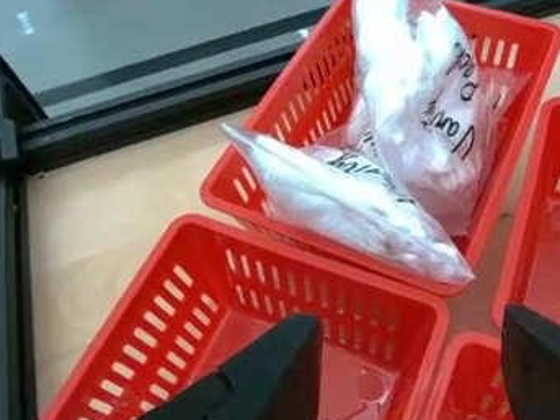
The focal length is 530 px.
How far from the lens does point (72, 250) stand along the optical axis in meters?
0.291

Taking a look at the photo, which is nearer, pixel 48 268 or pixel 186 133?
pixel 48 268

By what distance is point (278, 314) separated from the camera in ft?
0.769

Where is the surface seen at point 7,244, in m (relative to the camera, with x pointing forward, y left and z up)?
(0.278, 0.131, -0.017)

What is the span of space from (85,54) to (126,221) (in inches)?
67.77

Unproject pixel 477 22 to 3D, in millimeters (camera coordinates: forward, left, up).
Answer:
(253, -98, 93)

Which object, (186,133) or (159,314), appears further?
(186,133)

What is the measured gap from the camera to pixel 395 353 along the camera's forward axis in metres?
0.210

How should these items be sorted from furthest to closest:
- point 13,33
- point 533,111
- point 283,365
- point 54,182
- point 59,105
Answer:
point 13,33 → point 59,105 → point 54,182 → point 533,111 → point 283,365

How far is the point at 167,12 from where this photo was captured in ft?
6.205

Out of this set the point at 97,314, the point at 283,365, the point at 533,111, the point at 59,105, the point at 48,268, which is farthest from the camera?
the point at 59,105

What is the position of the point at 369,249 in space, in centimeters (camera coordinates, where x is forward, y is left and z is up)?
(18.6, -3.2, -1.4)

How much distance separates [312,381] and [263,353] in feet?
0.043

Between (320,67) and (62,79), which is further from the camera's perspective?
(62,79)

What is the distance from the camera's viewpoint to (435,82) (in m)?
0.204

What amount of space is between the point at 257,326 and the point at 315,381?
0.502 feet

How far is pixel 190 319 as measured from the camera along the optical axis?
230mm

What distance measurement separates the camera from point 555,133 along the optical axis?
22.0 cm

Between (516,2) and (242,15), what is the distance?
1606mm

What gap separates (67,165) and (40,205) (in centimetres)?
2.8

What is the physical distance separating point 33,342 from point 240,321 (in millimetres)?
99

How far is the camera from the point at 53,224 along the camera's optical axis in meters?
0.303

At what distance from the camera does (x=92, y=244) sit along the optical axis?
29.0 centimetres
